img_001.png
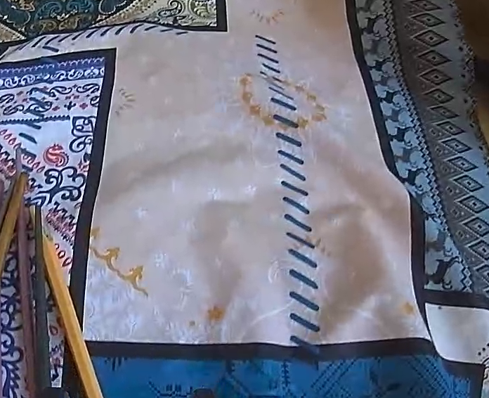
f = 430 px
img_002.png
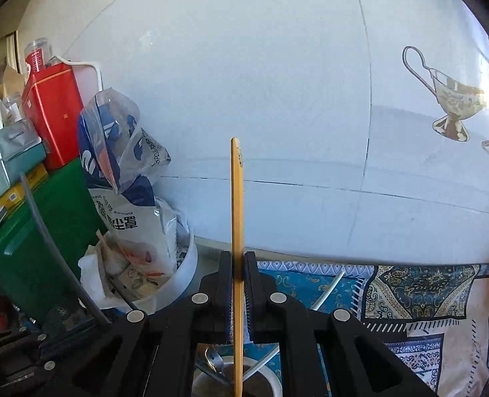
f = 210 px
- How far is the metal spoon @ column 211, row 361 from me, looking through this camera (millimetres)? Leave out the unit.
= 140
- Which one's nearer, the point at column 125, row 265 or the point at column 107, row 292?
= point at column 107, row 292
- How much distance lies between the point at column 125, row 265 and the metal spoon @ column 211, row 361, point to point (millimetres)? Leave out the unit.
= 223
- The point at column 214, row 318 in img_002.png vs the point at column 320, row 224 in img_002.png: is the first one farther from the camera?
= nope
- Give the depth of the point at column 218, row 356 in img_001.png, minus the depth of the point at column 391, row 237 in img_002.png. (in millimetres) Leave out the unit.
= -39
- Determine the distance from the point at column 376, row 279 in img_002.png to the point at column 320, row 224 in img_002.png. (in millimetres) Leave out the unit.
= 127
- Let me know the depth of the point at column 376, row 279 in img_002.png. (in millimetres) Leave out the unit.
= 235
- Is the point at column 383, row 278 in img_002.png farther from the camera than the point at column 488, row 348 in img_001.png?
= yep
